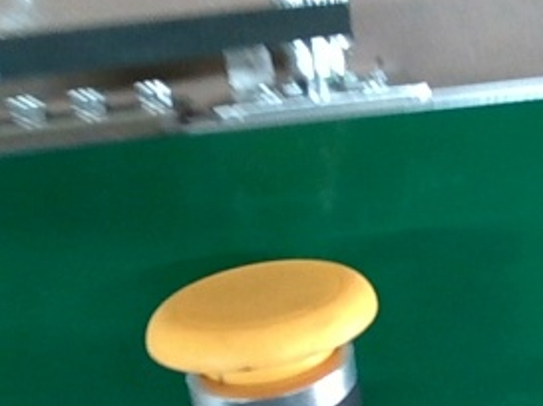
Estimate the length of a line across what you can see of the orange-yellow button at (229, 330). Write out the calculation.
Actual size ≈ 3.9 cm
Edges: (147, 349), (375, 298)
Size in the image = √((375 − 147)² + (349 − 298)²) = 234 px
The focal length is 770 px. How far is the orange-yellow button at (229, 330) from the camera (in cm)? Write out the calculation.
Distance from the camera = focal length × actual size / size in the image = 770 × 3.9 / 234 = 12.8 cm
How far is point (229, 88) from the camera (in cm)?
19.4
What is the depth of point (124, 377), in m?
0.180
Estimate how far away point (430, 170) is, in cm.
17.0
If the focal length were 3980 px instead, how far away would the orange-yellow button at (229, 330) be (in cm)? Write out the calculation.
Distance from the camera = focal length × actual size / size in the image = 3980 × 3.9 / 234 = 66.3 cm
